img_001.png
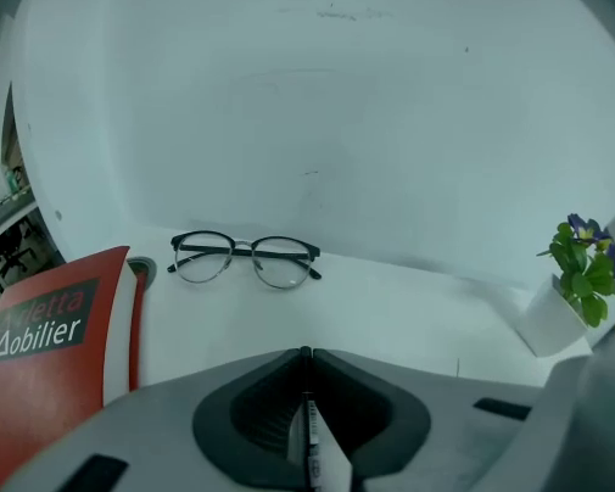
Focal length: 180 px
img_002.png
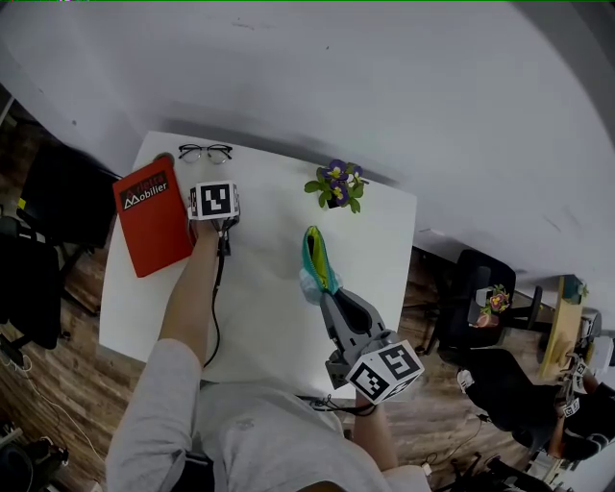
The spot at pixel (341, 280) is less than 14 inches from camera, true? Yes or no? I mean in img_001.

yes

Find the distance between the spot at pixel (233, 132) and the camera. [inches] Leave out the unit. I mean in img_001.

10.4

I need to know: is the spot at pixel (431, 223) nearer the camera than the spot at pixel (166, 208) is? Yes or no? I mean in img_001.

yes

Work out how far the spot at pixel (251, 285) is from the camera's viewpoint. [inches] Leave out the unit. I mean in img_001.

6.0

